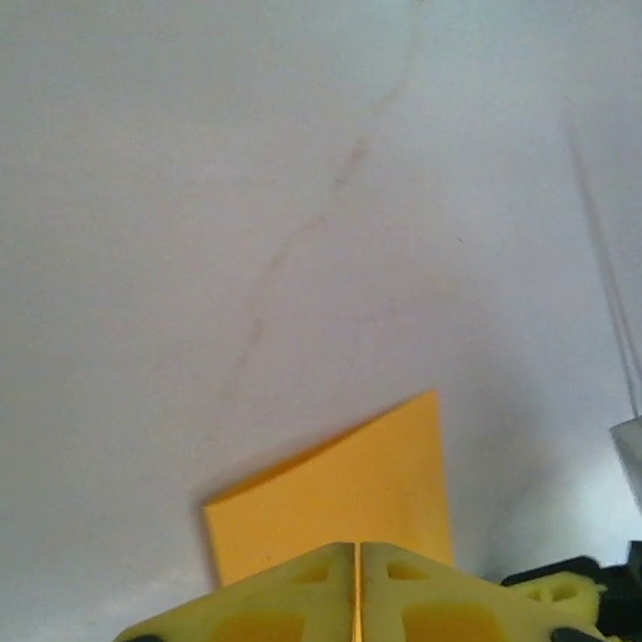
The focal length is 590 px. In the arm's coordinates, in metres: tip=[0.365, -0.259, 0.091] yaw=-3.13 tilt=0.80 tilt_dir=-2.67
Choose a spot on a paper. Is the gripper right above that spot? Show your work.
Paper: at (340, 497)
Going straight down, the gripper lands at: (161, 470)
Gap right in the image ≈ 0.059 m
Gap up in the image ≈ -0.023 m
Image right, in the arm's axes = (cos(yaw), sin(yaw)) = (cos(-3.13), sin(-3.13)) = (-1.000, -0.012)
Image up, in the arm's axes = (-sin(yaw), cos(yaw)) = (0.012, -1.000)
Move = gap right × image right + gap up × image up = 0.059 × (-1.000, -0.012) + (-0.023) × (0.012, -1.000) = (-0.059, 0.022) m
Target = tip + move = (0.365, -0.259) + (-0.059, 0.022) = (0.306, -0.237) m
Distance to move = √((-0.059)² + 0.022²) = 0.063 m
Lined up (within 0.02 m)? 0.063 ≥ 0.02, so no
